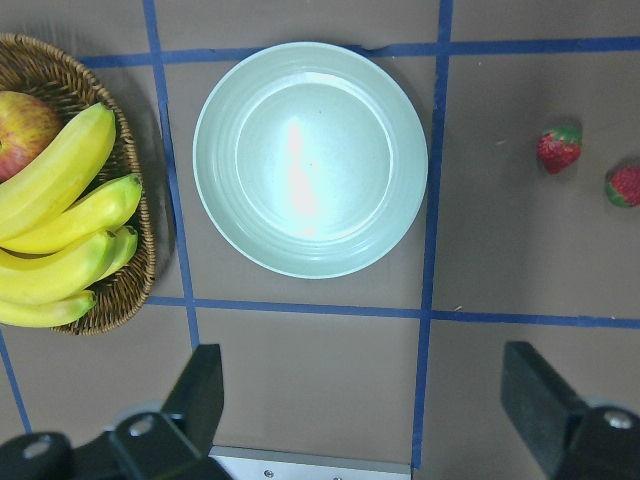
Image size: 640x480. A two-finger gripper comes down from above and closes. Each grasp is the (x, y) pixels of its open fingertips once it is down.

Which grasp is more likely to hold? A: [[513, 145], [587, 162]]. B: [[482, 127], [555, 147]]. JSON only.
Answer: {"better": "A", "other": "finger_hits_object"}

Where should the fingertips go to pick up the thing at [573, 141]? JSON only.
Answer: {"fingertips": [[521, 147], [585, 151]]}

